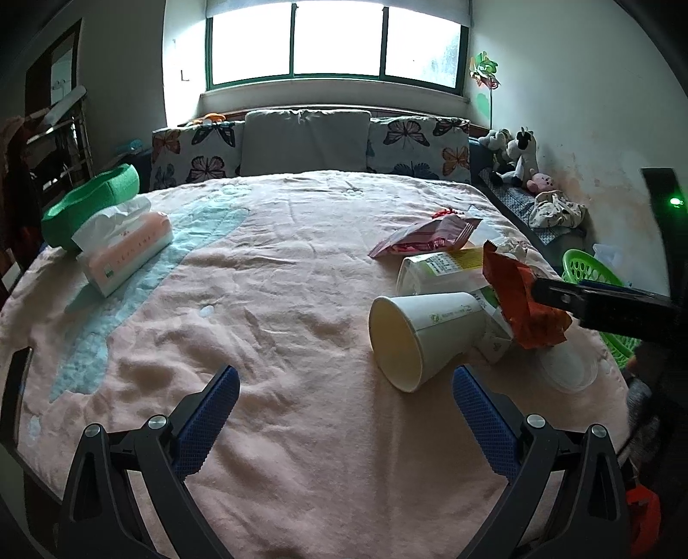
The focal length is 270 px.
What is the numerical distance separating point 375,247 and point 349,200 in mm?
165

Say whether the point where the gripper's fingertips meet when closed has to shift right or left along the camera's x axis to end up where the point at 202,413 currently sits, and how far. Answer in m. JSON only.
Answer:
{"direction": "left", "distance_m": 0.048}

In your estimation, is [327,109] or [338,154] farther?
[327,109]

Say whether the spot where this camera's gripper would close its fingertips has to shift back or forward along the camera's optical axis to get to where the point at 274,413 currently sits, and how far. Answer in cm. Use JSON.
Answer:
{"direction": "forward", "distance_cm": 4.9}

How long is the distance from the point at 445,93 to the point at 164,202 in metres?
2.05

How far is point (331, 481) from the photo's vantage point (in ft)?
0.47

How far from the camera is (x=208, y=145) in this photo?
962 millimetres

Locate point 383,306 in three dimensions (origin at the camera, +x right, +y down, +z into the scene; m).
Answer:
(0.031, 0.011, 0.199)

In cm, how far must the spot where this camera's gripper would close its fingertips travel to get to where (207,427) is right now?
7.3

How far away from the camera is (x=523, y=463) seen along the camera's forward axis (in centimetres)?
4.7

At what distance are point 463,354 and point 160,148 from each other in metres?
1.43

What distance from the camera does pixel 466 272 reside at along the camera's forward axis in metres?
0.23

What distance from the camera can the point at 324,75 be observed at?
1.50 metres

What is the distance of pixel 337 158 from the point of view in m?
1.07

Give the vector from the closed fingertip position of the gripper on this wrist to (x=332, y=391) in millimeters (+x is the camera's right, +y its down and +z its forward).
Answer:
(-8, 43, 66)

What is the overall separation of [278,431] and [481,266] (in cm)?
23.8

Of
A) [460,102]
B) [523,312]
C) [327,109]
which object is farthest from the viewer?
[460,102]

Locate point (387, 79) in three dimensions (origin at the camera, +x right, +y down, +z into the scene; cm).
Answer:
(34.6, -163.7, 152.9)

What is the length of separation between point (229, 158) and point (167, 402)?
117.5 cm

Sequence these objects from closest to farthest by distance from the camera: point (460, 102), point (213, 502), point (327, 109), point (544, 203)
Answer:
1. point (213, 502)
2. point (544, 203)
3. point (327, 109)
4. point (460, 102)

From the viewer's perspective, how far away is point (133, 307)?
0.822ft

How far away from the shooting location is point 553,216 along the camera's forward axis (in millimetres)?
793

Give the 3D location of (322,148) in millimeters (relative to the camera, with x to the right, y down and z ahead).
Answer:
(-88, -633, 1041)

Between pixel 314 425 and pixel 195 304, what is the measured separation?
7.44 inches

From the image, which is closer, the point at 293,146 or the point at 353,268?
the point at 353,268

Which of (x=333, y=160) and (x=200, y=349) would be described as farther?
(x=333, y=160)

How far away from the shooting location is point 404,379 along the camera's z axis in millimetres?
189
